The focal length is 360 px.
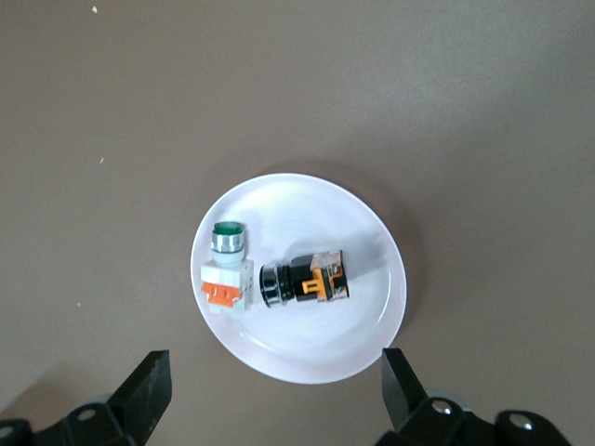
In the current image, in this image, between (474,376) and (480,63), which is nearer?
(480,63)

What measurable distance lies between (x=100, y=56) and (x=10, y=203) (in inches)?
7.84

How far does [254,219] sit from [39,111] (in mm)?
242

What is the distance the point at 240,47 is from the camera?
281 mm

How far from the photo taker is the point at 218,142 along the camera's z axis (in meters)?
0.306

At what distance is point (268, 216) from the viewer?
0.307m

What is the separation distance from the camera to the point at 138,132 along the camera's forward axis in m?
0.324

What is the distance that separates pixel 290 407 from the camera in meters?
0.350

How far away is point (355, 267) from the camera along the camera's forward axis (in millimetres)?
297

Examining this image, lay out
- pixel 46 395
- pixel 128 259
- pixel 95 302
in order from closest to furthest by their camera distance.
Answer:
1. pixel 128 259
2. pixel 95 302
3. pixel 46 395

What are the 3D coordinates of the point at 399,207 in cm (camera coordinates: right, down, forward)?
(7.7, -1.3, 27.8)

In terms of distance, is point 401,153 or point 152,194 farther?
point 152,194

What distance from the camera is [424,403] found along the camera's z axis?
10.7 centimetres

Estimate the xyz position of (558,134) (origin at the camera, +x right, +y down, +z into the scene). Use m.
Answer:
(0.172, -0.060, 0.238)

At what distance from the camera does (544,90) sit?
0.234m

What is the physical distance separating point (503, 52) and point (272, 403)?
35.4 cm

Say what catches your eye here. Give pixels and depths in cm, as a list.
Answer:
- green cap [228,229]: 29.8 cm
- plate [306,344]: 32.8 cm
- switch [304,278]: 27.3 cm

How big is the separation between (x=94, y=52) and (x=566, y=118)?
37.6 centimetres
